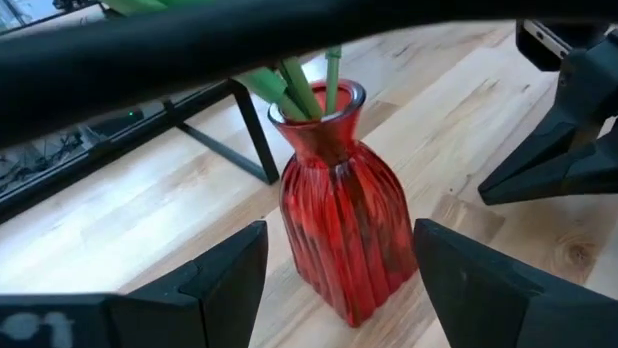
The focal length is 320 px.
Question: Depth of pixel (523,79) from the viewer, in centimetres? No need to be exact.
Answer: 30

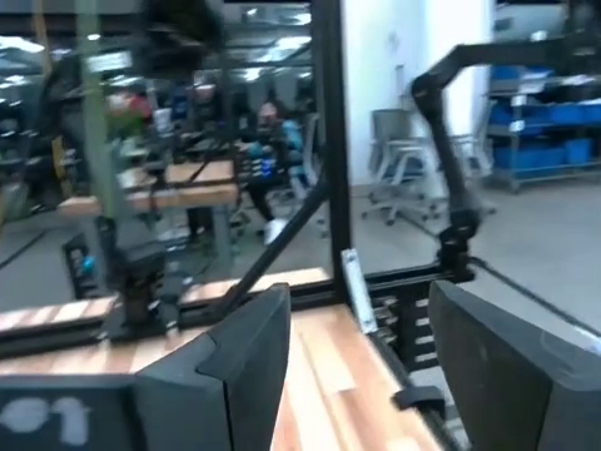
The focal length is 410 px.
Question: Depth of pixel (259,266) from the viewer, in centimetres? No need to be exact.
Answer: 73

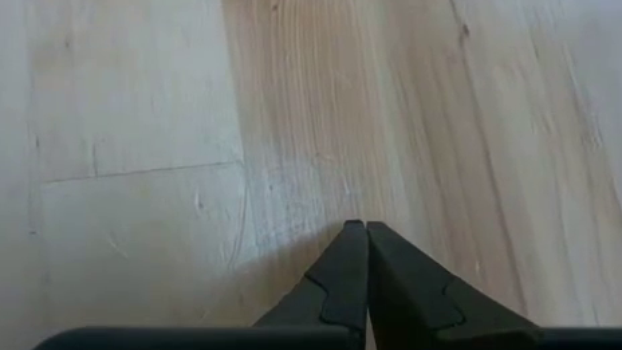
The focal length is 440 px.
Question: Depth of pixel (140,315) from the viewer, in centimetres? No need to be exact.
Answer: 9

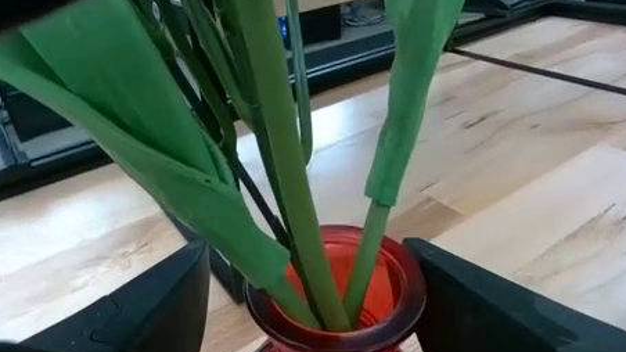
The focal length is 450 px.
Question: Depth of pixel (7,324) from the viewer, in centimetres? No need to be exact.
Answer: 22

